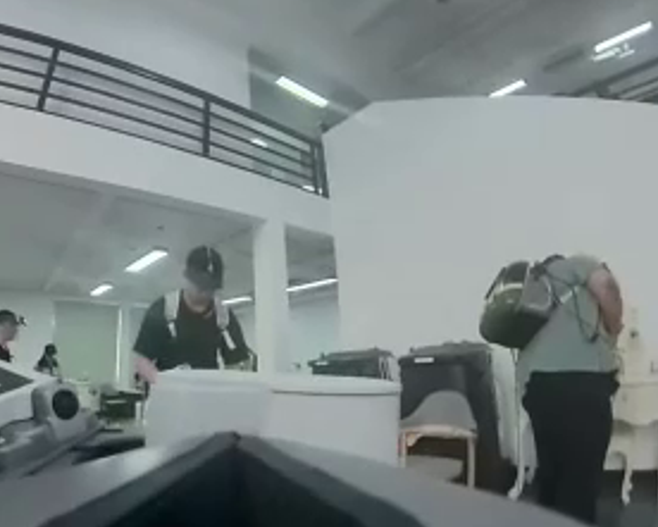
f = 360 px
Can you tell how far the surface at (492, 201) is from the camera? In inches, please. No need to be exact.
About 103 in
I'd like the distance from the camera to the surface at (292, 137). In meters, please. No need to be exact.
About 3.70 m
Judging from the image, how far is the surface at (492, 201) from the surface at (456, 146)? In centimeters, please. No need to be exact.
About 55 cm
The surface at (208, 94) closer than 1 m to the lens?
No
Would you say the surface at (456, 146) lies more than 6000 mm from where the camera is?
No
